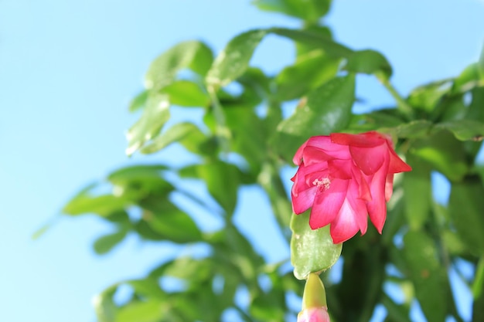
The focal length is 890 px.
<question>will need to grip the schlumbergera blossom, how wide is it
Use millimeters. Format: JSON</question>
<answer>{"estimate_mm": 44}</answer>
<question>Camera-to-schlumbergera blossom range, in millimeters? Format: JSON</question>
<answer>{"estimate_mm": 353}</answer>
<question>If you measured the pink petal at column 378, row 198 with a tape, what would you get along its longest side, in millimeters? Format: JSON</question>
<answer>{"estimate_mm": 27}</answer>
